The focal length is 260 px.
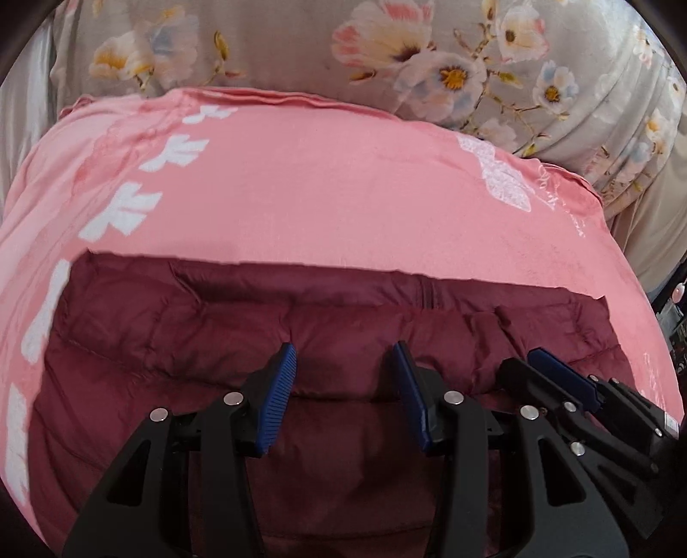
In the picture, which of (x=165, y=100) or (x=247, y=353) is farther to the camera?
(x=165, y=100)

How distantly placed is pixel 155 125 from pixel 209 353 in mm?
460

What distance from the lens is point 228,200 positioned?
0.263 metres

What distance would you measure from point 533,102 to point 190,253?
2.503ft

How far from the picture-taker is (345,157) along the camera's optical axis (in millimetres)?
351

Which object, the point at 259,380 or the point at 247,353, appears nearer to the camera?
the point at 259,380

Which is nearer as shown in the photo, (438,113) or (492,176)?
(492,176)

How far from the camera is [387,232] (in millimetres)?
268

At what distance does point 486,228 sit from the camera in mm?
306

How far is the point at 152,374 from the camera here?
0.318 ft

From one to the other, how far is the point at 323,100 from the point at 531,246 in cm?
47.0

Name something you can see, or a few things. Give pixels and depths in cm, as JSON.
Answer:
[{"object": "maroon quilted puffer jacket", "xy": [180, 344], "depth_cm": 10.7}, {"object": "pink blanket", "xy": [326, 189], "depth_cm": 29.8}]

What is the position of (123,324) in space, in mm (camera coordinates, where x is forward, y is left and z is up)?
(100, 113, -23)

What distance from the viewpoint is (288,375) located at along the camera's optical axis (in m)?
0.103

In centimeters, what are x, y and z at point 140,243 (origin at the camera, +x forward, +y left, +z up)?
(20.2, 20.0, 3.5)

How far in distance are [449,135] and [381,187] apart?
0.331m

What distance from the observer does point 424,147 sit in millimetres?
412

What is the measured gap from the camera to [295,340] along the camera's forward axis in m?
0.122
